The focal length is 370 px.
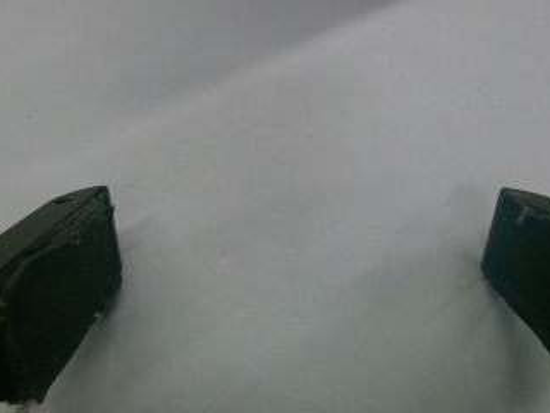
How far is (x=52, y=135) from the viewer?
11.0 cm

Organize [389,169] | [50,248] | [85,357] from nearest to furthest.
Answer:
[50,248] → [85,357] → [389,169]

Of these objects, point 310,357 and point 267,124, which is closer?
point 310,357

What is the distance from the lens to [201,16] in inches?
5.12

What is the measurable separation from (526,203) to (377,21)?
8.8 cm

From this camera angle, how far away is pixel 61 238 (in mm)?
65

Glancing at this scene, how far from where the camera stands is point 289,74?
0.392ft

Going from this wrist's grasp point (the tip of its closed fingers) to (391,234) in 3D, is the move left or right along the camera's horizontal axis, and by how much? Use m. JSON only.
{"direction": "right", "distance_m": 0.019}

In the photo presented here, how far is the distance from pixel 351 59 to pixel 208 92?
0.158 ft

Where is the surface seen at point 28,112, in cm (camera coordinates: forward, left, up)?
(11.3, 7.5, 2.9)

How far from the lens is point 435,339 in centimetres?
8.7

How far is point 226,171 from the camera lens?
4.15 inches

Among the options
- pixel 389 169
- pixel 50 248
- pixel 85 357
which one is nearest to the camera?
pixel 50 248

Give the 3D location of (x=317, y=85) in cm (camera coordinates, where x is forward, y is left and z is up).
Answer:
(11.8, -1.3, 3.8)

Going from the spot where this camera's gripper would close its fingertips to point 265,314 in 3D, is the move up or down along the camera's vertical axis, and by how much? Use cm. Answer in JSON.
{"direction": "down", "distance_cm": 1.9}

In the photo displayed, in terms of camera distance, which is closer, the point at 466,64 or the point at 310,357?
the point at 310,357

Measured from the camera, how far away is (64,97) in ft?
0.38

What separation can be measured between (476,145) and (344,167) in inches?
1.60

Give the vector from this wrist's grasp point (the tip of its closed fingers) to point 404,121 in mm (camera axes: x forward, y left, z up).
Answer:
(0, -28, 32)

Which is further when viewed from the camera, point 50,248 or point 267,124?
point 267,124

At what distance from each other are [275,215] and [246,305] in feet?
0.08

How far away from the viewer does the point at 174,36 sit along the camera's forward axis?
0.13 m

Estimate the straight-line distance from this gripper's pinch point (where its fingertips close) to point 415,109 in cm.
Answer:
4.9

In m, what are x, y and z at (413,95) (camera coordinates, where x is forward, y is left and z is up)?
(0.117, -0.044, 0.035)

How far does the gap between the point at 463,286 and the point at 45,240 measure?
9.2 cm

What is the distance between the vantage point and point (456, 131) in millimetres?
111
